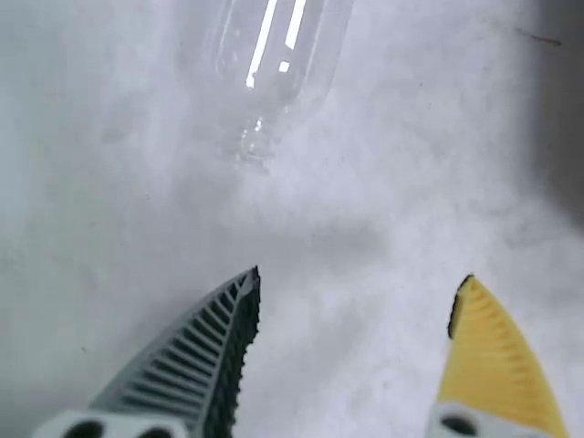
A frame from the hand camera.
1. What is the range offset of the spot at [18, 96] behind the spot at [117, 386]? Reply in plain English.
Around 3.1 inches, I think.
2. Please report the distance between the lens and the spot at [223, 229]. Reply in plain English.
Looks like 6.1 inches.
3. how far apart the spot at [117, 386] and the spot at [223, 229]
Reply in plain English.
About 3.1 inches, straight-line.
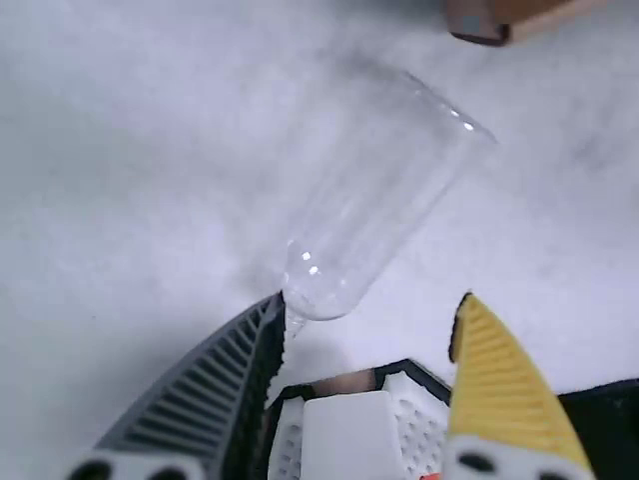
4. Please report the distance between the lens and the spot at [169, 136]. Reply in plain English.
Looks like 7.1 inches.
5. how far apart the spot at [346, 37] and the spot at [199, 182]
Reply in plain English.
About 3.2 inches, straight-line.
